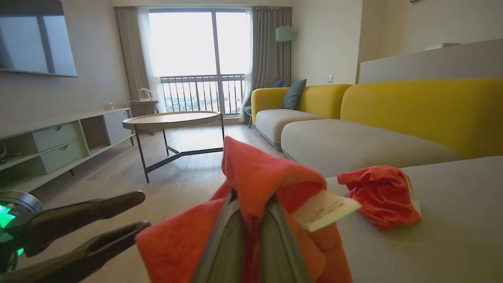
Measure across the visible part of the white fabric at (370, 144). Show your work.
Physical size ≈ 97.1 cm
Edge pixels: (283, 151), (425, 140)
Size in the image = sqrt((425 - 283)^2 + (151 - 140)^2) = 142 px
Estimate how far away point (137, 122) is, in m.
1.335
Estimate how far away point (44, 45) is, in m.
1.542
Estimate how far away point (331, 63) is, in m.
2.509
